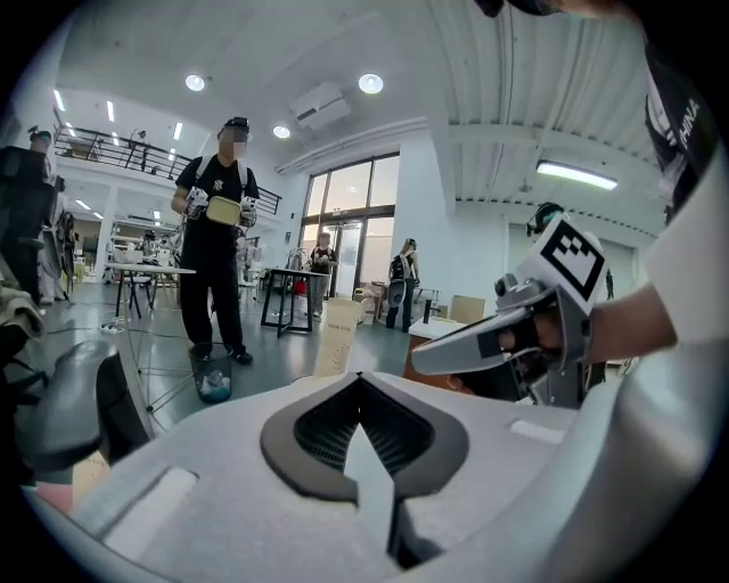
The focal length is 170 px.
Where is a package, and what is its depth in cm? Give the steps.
Location: (335, 336)
Endpoints: (320, 335), (352, 343)
Size in the image = √((352 − 320)² + (343 − 335)²) = 33 px
Actual size ≈ 4.8 cm
Depth = focal length × actual size / size in the image = 170 × 4.8 / 33 = 24.7 cm
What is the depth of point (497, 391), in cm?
12.8
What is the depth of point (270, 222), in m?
5.400
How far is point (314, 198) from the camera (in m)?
5.484
